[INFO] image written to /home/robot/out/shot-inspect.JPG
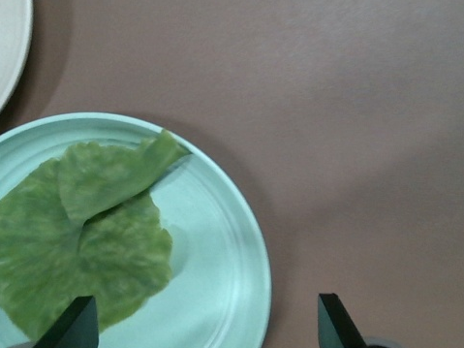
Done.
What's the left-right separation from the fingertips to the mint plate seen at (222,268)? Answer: To line the gripper up with the mint plate seen at (222,268), it needs to move 0.5 centimeters to the right.
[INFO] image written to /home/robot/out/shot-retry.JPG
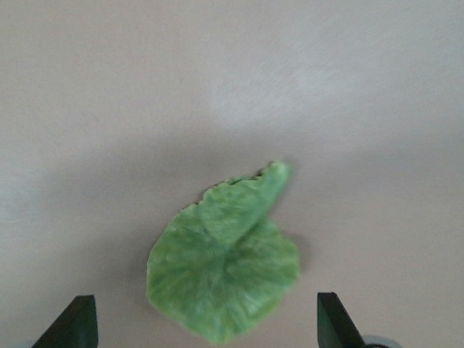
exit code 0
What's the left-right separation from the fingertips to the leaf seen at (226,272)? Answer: The sideways correction needed to align the end effector with the leaf seen at (226,272) is 0.7 centimeters to the right.
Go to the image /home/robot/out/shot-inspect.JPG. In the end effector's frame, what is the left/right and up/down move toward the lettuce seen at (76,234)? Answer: Aiming the tool tip at the lettuce seen at (76,234) without moving forward requires 7.7 centimeters to the left and 1.4 centimeters up.
